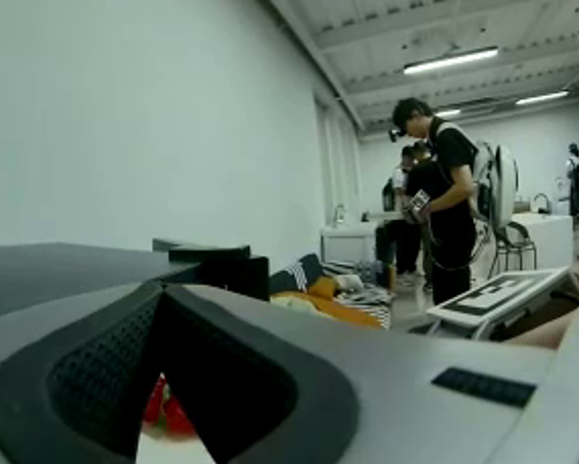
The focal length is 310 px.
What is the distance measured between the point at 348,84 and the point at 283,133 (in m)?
2.599

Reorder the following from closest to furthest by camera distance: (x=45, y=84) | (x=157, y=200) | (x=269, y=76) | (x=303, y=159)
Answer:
(x=45, y=84), (x=157, y=200), (x=269, y=76), (x=303, y=159)

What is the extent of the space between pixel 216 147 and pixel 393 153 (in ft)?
15.725

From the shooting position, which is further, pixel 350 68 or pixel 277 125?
pixel 350 68

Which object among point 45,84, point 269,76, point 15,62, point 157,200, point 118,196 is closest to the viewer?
point 15,62

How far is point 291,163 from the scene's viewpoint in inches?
94.23

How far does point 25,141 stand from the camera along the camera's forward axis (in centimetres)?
52.3

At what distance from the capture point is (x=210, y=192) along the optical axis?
4.395 feet

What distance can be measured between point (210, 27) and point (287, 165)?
3.928 feet

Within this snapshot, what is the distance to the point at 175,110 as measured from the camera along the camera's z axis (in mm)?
1080

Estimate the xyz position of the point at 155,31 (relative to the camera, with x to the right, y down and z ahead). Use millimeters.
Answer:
(-470, -766, 927)

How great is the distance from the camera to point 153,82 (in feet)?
3.088

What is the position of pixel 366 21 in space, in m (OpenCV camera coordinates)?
(0.909, -1.930, 2.689)

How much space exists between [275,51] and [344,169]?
2873mm

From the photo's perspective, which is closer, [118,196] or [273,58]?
[118,196]

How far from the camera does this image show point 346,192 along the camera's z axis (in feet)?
16.171

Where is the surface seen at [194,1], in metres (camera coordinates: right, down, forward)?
(-0.383, -1.108, 1.162)

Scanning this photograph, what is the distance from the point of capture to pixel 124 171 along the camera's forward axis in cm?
85.6

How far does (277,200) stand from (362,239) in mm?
1235

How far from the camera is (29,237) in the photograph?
57.7cm

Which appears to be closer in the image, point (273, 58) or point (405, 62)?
point (273, 58)

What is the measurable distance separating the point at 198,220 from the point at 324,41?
253.0 cm

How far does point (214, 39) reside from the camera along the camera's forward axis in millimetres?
1344
